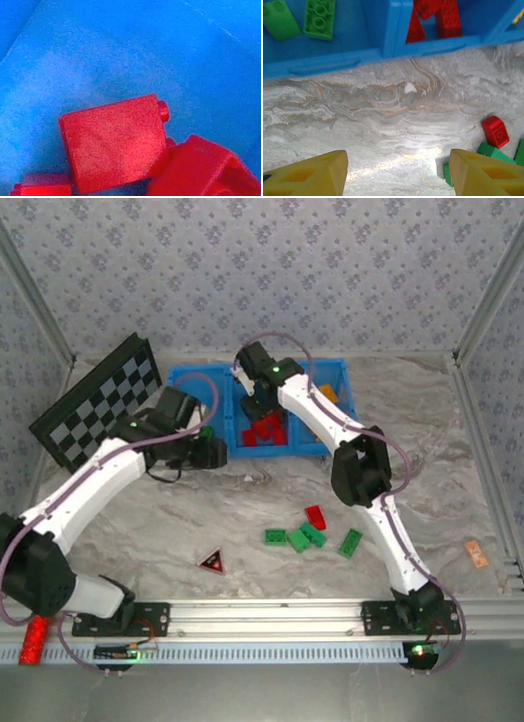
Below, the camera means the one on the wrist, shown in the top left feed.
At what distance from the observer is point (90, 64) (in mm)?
166

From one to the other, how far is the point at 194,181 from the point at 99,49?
0.077m

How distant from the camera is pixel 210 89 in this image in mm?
179

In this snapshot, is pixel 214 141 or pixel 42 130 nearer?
pixel 42 130

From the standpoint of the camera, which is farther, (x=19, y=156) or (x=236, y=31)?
(x=236, y=31)

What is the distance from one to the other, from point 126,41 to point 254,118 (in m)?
0.075

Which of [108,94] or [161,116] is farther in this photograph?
[108,94]

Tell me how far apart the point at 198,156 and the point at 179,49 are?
0.066m

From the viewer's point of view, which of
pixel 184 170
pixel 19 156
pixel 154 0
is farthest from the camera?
pixel 154 0

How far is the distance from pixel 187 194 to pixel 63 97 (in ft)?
0.240

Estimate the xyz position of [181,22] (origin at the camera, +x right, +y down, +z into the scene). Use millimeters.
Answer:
(24, -36, 178)

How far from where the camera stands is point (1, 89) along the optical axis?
0.507ft

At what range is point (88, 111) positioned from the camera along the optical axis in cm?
13.4

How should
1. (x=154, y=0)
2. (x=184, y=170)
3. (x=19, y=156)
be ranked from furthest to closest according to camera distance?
(x=154, y=0) > (x=19, y=156) > (x=184, y=170)

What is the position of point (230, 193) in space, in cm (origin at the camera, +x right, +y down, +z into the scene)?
(3.5, 3.3, 12.4)

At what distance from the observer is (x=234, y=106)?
18.2 centimetres

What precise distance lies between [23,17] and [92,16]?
0.108ft

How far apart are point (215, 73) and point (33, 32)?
91 mm

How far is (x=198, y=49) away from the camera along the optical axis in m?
0.179

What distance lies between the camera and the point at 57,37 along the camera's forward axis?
16.3 centimetres

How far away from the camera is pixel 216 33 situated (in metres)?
0.181

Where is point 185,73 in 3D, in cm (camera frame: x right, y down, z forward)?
(2.6, -1.1, 17.7)

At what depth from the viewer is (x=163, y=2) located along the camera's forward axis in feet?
0.577
